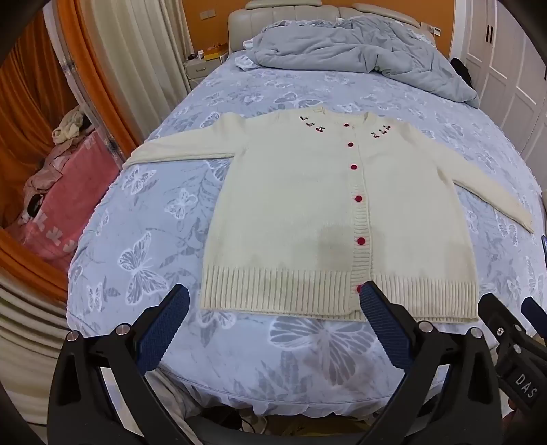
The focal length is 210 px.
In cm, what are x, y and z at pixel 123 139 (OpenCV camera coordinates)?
(-94.8, -52.6, 101.2)

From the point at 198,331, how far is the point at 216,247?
13.2cm

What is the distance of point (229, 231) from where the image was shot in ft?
1.078

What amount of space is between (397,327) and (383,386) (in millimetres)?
243

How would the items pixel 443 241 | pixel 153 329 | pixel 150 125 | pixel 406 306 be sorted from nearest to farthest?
pixel 153 329, pixel 406 306, pixel 443 241, pixel 150 125

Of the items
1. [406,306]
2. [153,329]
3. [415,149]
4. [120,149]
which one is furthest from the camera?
[120,149]

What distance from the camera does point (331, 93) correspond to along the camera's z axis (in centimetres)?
63.4

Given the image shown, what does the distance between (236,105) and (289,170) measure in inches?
15.33

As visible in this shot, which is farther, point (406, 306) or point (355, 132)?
point (355, 132)

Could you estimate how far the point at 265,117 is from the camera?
0.531 meters

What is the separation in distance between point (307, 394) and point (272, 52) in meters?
1.265

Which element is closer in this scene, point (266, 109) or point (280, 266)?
point (280, 266)

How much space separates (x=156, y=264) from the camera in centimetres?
32.0

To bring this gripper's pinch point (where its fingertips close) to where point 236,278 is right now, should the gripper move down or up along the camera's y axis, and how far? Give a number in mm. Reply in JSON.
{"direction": "down", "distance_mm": 44}

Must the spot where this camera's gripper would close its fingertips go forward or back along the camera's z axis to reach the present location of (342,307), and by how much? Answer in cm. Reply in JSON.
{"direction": "forward", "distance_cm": 12.2}

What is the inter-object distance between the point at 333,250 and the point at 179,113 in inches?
27.74

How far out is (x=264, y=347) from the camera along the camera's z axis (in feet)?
0.796

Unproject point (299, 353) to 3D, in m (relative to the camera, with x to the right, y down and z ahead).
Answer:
(0.034, 0.169, 0.235)

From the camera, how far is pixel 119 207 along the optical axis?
40.9 cm

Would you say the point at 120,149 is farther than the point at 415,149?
Yes

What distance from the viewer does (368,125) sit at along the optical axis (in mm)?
501

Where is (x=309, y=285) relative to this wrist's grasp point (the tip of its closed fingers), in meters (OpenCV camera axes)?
(0.051, 0.053, 0.149)

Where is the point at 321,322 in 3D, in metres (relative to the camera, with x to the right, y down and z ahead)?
(0.065, 0.134, 0.254)

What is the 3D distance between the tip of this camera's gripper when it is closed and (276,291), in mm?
159

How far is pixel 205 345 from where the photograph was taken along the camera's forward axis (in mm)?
247

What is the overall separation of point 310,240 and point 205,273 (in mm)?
162

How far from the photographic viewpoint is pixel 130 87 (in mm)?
961
